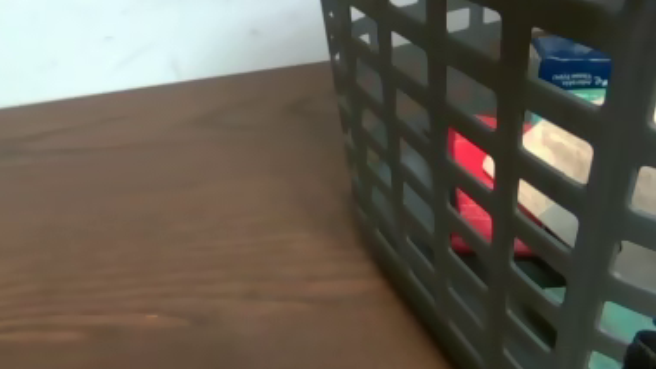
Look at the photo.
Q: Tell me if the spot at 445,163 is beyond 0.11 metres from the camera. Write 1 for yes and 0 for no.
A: 1
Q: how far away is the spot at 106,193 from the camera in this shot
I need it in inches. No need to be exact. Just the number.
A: 17
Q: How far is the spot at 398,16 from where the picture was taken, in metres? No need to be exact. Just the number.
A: 0.21
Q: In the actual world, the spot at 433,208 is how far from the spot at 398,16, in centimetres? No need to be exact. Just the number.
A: 8
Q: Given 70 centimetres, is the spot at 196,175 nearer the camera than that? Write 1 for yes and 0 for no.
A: 1
